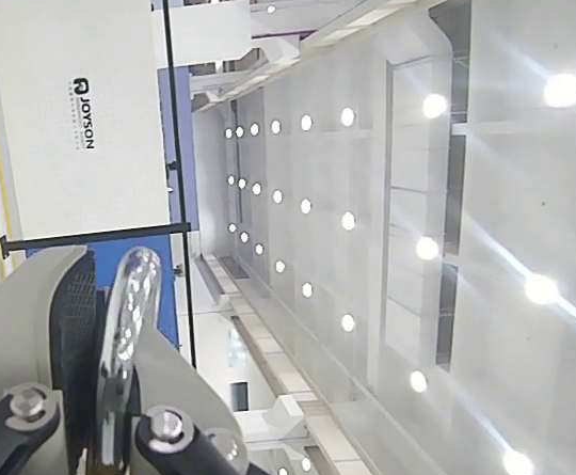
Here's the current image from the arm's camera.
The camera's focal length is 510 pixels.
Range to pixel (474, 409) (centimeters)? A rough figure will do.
677 centimeters

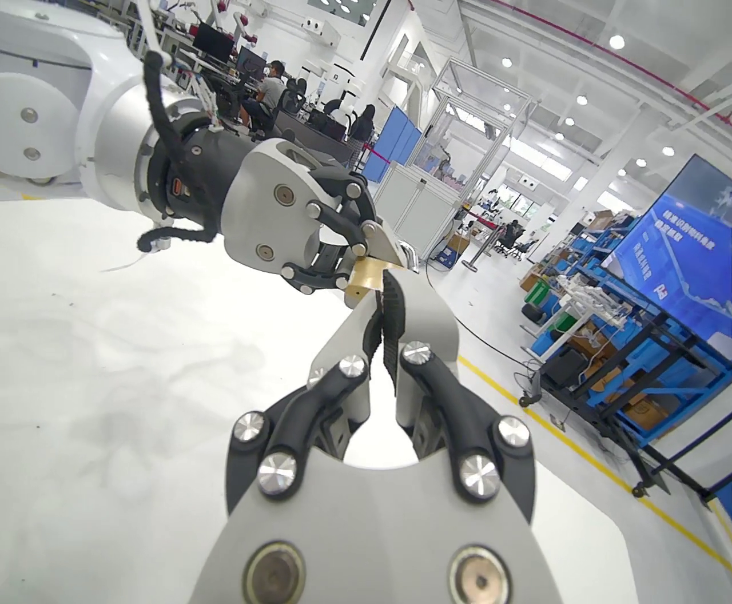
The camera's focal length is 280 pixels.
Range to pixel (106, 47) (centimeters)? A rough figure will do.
17 centimeters

